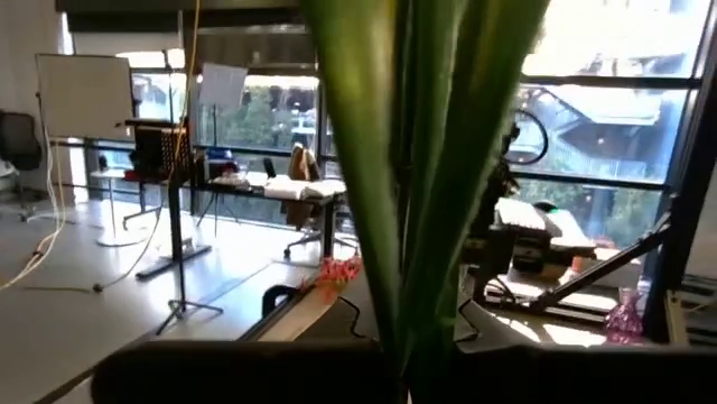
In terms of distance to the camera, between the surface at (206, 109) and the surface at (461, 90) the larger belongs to the surface at (206, 109).
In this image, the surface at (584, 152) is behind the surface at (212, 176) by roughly 0.72 metres.
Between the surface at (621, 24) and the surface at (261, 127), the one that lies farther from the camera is the surface at (261, 127).
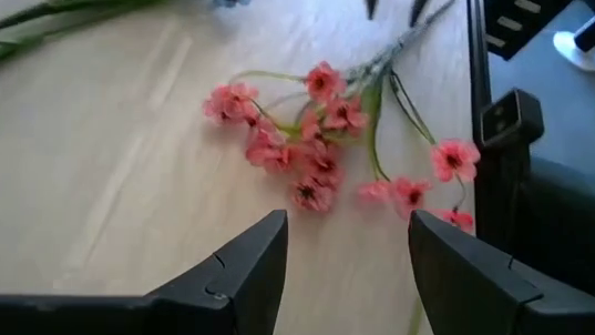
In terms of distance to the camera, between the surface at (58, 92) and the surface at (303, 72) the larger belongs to the surface at (303, 72).
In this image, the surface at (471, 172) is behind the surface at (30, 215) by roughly 0.07 metres.
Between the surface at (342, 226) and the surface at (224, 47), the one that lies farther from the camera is the surface at (224, 47).
